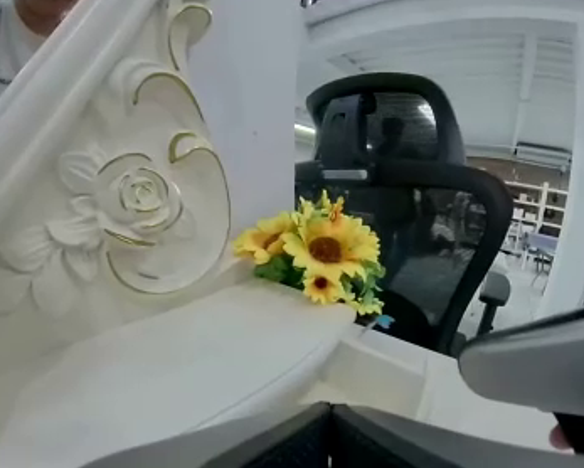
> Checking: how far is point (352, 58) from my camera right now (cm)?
Approx. 263.9 centimetres
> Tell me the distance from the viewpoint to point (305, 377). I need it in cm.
Approx. 14.3 centimetres
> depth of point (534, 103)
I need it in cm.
Approx. 241.7 centimetres
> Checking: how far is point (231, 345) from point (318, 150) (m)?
Approx. 0.369 metres
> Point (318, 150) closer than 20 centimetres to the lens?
No
